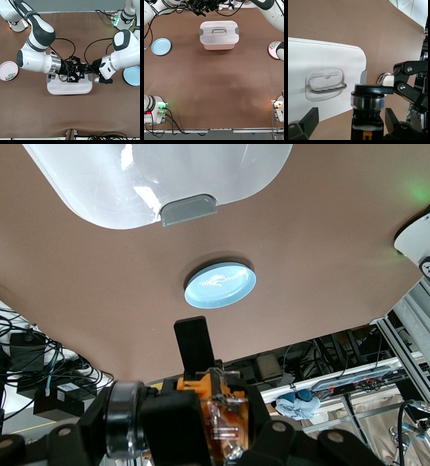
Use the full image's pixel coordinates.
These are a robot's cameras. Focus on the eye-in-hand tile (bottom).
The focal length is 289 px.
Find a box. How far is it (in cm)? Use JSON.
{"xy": [183, 171], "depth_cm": 27.7}
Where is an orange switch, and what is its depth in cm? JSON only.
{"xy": [220, 412], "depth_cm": 12.8}
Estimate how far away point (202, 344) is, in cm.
28.4
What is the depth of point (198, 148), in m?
0.262
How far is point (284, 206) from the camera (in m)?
0.561
